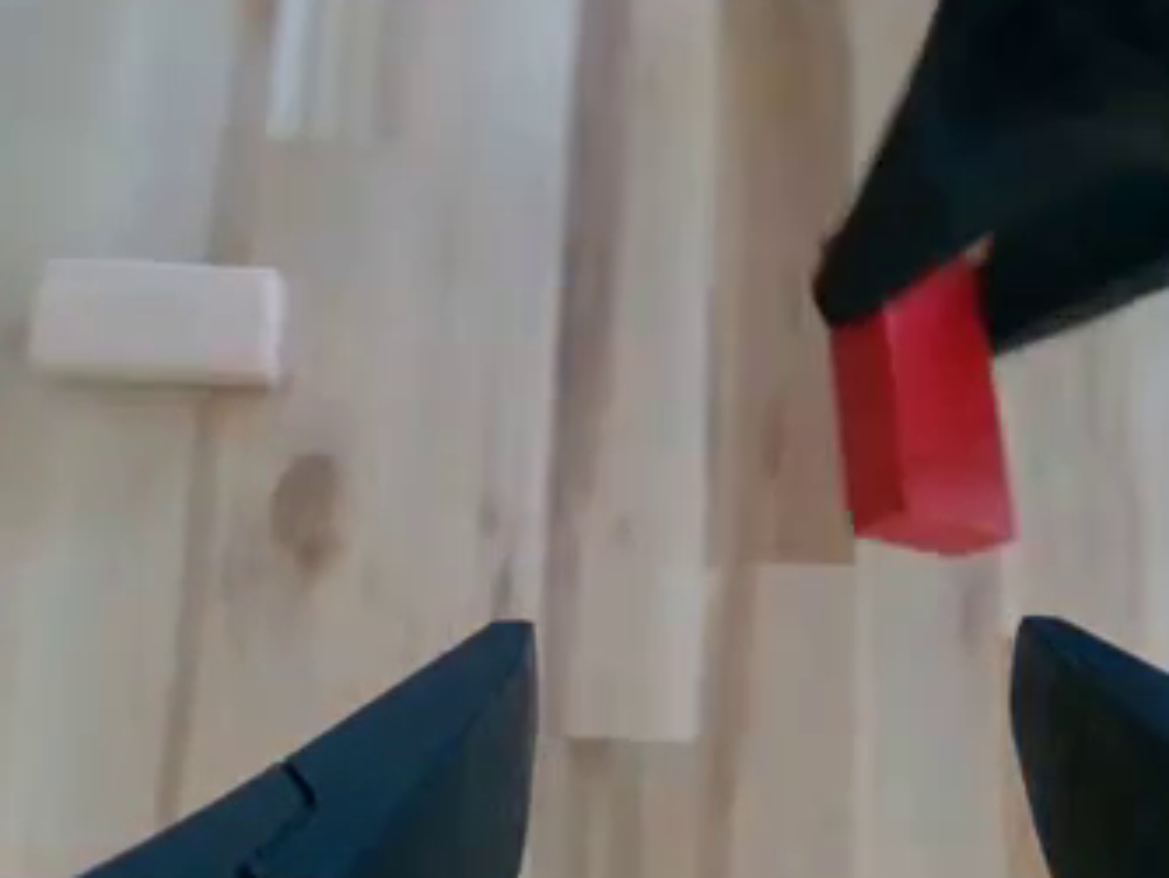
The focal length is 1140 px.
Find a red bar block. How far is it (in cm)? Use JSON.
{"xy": [911, 358], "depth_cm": 19.9}
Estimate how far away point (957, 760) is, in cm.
31.7
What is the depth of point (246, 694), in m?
0.297
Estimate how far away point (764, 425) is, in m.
0.330
